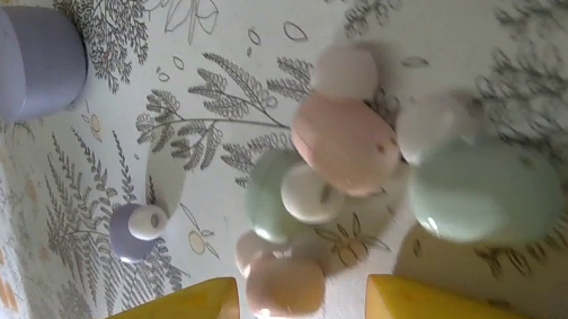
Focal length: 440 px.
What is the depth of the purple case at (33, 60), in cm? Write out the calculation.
Physical span ≈ 4.2 cm
Edges: (25, 7), (43, 115)
Span in pixels = √((43 - 25)² + (115 - 7)²) = 109 px
Depth = focal length · physical span / span in pixels = 440 · 4.2 / 109 = 17.0 cm
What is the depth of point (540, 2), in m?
0.063
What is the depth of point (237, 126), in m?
0.116
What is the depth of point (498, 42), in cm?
6.8
